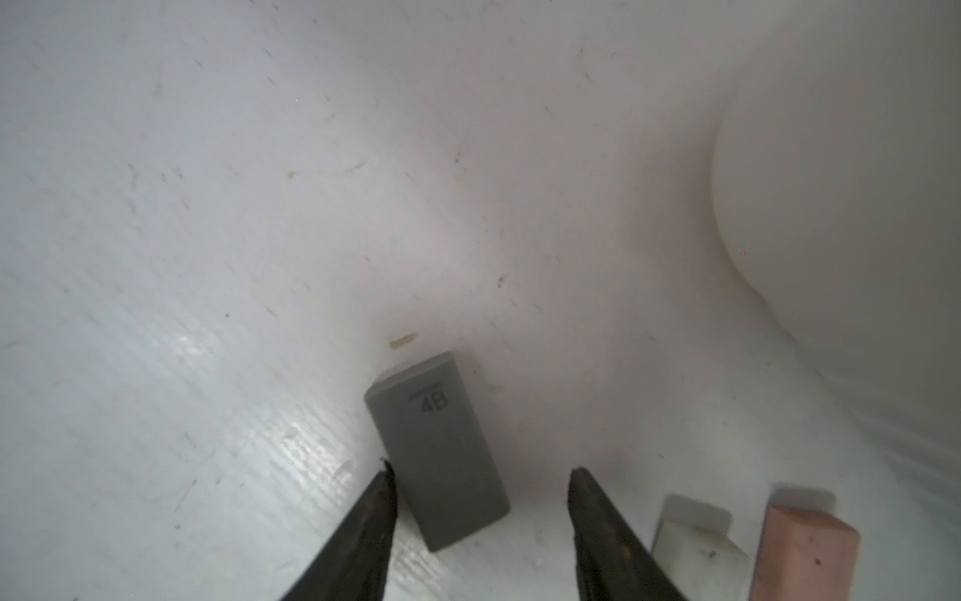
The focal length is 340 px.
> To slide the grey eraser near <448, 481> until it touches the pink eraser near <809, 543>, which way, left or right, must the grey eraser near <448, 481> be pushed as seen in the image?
Right
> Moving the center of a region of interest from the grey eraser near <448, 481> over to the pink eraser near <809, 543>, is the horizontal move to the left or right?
Right
